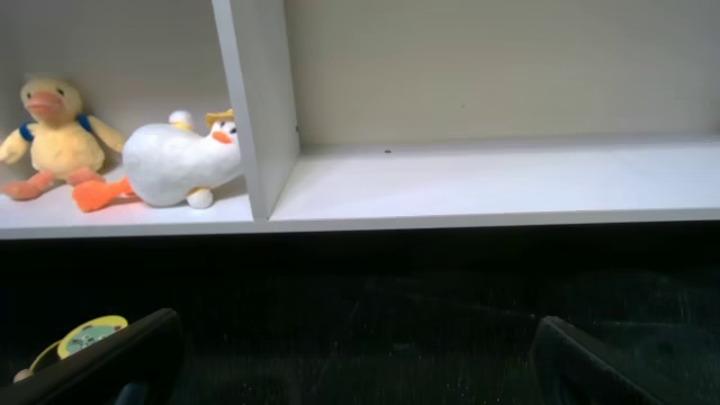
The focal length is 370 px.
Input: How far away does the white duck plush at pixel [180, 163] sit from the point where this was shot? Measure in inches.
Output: approximately 12.8in
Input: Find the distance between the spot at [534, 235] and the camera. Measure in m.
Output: approximately 0.439m
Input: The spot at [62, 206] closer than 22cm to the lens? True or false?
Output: false
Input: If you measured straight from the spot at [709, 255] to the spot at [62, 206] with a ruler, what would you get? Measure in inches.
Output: approximately 25.9in
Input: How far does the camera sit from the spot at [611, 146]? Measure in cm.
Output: approximately 41.7cm
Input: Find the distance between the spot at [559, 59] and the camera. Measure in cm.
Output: approximately 40.6cm
